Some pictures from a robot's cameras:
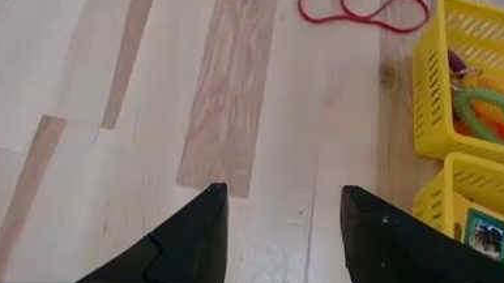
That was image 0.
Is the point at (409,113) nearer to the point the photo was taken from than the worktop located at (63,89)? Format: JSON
{"value": false}
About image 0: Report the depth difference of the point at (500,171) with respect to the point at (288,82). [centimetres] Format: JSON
{"value_cm": -5.4}
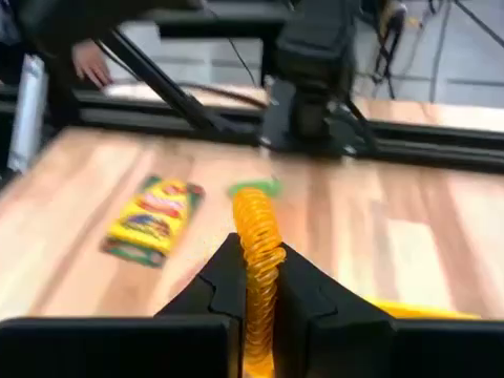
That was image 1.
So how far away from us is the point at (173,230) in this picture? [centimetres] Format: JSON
{"value_cm": 34.7}
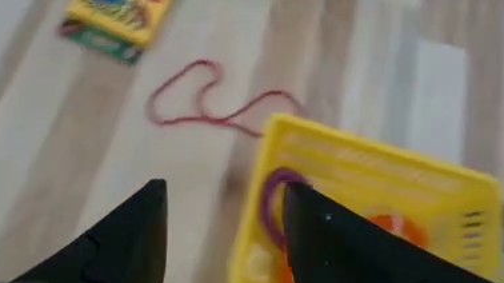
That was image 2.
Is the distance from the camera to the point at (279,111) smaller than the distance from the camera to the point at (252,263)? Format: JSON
{"value": false}
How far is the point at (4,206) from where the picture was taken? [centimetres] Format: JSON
{"value_cm": 27.5}
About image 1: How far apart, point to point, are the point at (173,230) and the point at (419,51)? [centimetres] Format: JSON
{"value_cm": 335.2}
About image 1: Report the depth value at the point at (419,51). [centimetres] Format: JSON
{"value_cm": 307.1}
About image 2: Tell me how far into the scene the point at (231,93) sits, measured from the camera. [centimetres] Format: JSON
{"value_cm": 34.3}
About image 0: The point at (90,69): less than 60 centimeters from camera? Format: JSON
{"value": true}
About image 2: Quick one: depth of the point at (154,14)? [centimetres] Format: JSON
{"value_cm": 34.0}
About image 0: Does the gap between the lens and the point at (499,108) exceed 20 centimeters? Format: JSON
{"value": true}
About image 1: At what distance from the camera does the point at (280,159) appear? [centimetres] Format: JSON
{"value_cm": 46.0}
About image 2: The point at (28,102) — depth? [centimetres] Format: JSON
{"value_cm": 30.3}
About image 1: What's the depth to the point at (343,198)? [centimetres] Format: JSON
{"value_cm": 40.8}
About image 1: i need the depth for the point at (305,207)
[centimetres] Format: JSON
{"value_cm": 39.5}
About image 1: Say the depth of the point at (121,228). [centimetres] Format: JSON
{"value_cm": 34.6}
